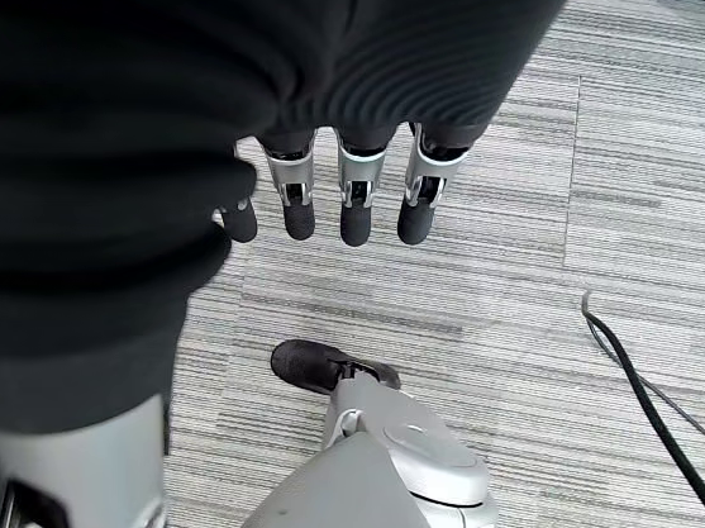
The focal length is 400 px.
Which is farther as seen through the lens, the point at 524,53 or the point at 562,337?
the point at 562,337

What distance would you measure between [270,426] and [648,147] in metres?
0.694

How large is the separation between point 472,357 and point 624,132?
1.336 ft

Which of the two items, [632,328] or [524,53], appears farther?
[632,328]

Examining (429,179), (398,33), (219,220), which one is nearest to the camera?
(398,33)

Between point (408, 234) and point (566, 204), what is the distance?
0.530 meters

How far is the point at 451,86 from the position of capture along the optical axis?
84 millimetres

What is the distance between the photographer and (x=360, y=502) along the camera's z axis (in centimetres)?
16.0

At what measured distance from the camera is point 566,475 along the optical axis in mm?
553

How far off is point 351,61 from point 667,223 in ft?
2.328

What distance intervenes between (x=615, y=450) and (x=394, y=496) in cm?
54.1

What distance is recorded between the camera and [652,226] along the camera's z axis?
2.019 ft

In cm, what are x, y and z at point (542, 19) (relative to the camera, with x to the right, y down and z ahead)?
(3.1, -4.0, 7.2)

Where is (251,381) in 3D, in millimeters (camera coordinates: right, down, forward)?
(-150, 173, 566)

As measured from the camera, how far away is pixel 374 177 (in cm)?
16.6

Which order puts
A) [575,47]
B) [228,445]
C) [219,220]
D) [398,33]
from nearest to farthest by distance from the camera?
[398,33] < [219,220] < [228,445] < [575,47]

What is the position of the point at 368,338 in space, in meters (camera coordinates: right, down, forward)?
(0.023, 0.110, 0.579)

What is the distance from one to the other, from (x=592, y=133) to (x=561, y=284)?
0.234m

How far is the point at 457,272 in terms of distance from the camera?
1.965 ft

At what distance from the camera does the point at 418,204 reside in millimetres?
163

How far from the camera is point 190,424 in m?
0.555

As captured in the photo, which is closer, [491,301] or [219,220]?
[219,220]

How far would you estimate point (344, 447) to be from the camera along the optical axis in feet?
0.682
